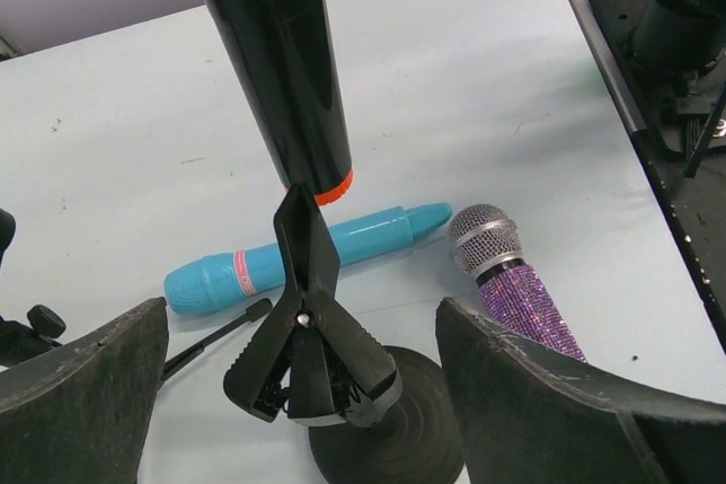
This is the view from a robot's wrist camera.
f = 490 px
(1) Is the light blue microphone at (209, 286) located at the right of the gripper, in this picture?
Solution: Nope
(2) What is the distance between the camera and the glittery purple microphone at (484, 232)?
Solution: Approximately 33.8 cm
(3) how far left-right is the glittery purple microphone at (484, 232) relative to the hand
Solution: 12.6 cm right
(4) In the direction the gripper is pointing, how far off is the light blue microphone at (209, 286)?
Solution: Approximately 14.1 cm
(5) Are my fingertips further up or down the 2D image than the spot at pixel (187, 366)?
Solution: Up
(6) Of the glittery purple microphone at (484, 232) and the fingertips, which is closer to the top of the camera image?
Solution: The glittery purple microphone at (484, 232)
